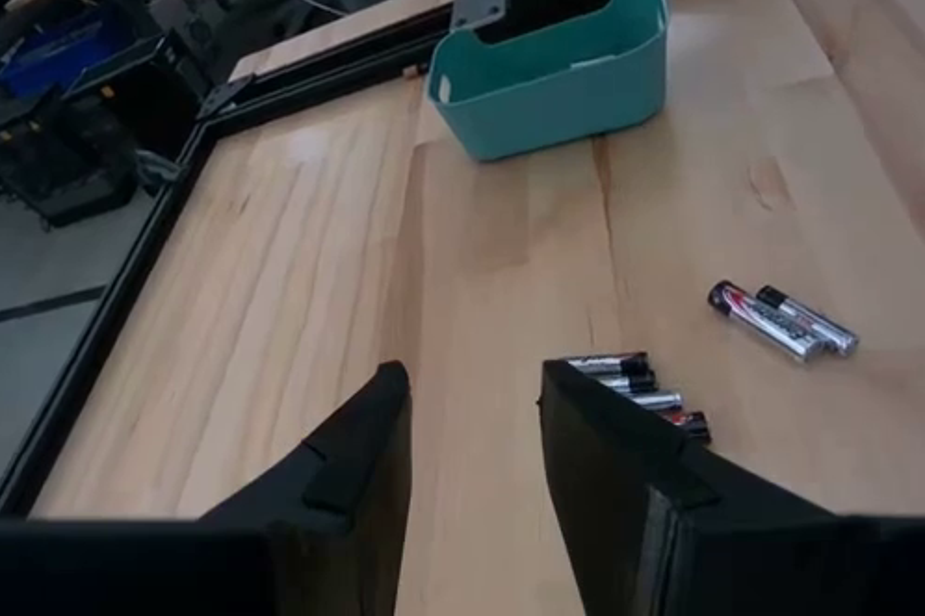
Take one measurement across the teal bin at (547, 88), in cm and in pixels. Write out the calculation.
Actual size: about 13.7 cm
Opposite edges: (442, 114), (665, 35)
Size in the image = sqrt((665 - 442)^2 + (114 - 35)^2) = 237 px
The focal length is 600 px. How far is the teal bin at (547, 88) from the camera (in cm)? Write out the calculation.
Depth = focal length * actual size / size in the image = 600 * 13.7 / 237 = 34.7 cm
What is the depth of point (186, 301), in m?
0.482
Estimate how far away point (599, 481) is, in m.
0.076
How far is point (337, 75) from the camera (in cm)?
59.2
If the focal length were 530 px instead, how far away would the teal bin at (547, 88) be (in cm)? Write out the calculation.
Depth = focal length * actual size / size in the image = 530 * 13.7 / 237 = 30.6 cm
